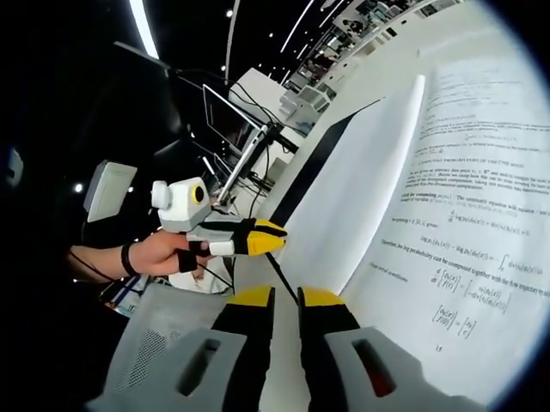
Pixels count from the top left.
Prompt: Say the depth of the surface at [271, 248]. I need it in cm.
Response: 23.3 centimeters.

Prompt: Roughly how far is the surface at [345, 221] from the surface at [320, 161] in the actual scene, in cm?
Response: 19.6 centimeters.

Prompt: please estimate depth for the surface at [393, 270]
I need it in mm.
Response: 85 millimeters.

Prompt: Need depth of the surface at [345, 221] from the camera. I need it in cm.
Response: 15.6 centimeters.

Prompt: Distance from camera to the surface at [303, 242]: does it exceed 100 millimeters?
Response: Yes.

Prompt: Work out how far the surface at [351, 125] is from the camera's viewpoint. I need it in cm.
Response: 28.7 centimeters.

